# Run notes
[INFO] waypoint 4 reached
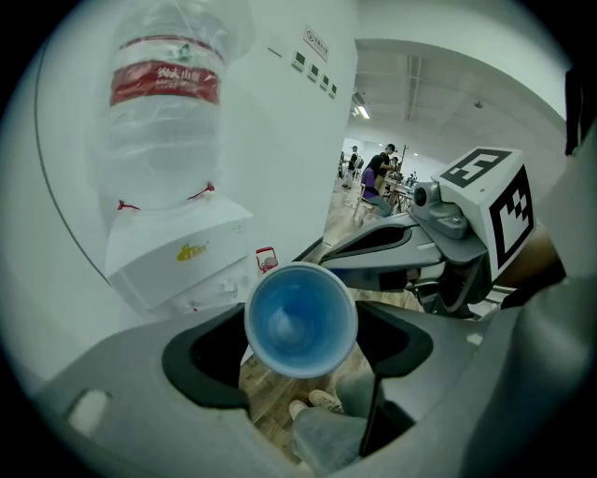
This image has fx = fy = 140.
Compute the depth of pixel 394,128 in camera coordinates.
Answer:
384.4 centimetres
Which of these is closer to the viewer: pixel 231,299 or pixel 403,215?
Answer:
pixel 403,215
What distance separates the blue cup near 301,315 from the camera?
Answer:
11.2 centimetres
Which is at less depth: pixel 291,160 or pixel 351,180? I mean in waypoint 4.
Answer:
pixel 291,160
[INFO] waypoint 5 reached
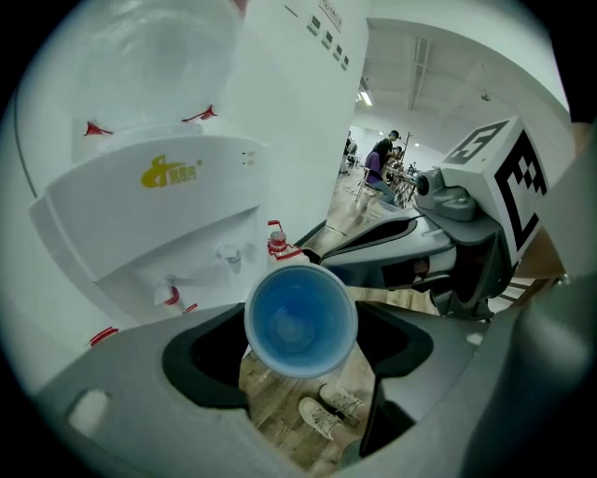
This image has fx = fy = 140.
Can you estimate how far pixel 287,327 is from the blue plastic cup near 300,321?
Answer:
1.2 centimetres
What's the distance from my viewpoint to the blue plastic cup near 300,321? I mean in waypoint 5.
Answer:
11.1 centimetres
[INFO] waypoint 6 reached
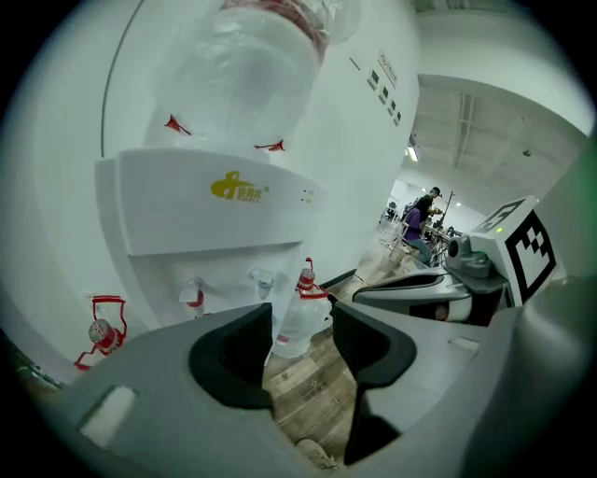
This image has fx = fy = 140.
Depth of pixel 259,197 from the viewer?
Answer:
15.6 centimetres
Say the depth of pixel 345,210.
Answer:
79.7 centimetres
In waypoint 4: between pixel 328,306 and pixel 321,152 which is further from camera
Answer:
pixel 321,152
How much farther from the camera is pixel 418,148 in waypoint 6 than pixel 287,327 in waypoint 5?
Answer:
337.9 centimetres
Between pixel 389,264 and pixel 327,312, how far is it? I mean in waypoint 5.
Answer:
6.1 centimetres
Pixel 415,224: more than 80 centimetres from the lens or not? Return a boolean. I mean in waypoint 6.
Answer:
true
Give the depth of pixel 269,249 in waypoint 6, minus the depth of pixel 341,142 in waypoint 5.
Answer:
-79.9 centimetres
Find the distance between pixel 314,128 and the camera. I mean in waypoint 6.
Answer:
43.2 centimetres
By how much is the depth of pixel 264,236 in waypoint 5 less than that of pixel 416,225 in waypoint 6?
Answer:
152.2 centimetres
